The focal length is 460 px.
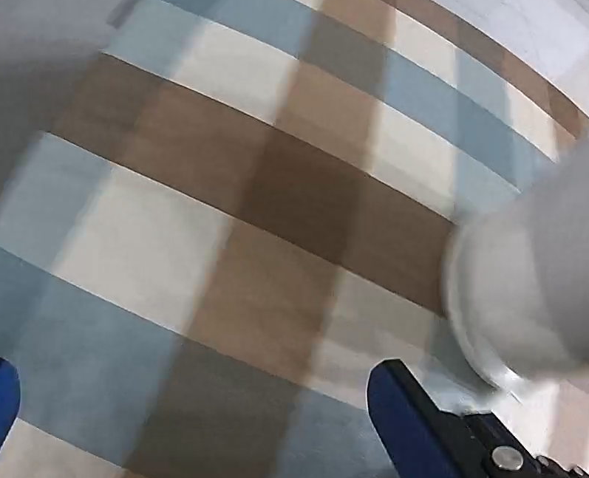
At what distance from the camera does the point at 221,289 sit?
0.205 metres

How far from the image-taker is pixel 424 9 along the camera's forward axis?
0.374 m

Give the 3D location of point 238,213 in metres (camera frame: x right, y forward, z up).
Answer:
(-0.027, 0.223, 0.013)

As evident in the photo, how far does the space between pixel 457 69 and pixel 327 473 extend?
320mm

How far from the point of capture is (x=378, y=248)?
248 mm

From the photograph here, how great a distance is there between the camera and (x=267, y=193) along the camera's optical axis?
0.233m

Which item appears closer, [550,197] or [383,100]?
[550,197]

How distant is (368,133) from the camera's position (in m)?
0.278

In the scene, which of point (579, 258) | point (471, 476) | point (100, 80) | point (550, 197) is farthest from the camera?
point (100, 80)

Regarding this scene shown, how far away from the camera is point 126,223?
0.199 meters

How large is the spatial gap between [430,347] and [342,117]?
0.144m

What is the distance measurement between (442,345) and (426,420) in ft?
0.536

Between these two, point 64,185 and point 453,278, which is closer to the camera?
point 64,185

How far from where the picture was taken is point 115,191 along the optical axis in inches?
7.98

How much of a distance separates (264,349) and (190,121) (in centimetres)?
12.3

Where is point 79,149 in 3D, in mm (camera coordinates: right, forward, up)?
(-104, 203, 45)

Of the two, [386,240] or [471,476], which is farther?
[386,240]

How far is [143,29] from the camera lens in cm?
24.6

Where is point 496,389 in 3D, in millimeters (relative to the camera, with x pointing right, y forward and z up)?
(127, 248, -88)

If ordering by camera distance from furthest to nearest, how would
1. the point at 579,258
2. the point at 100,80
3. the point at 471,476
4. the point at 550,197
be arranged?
the point at 100,80 > the point at 550,197 > the point at 579,258 > the point at 471,476

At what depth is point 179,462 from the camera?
6.70 inches

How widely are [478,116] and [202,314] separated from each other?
0.269 m

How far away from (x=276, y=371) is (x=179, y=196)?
95 mm
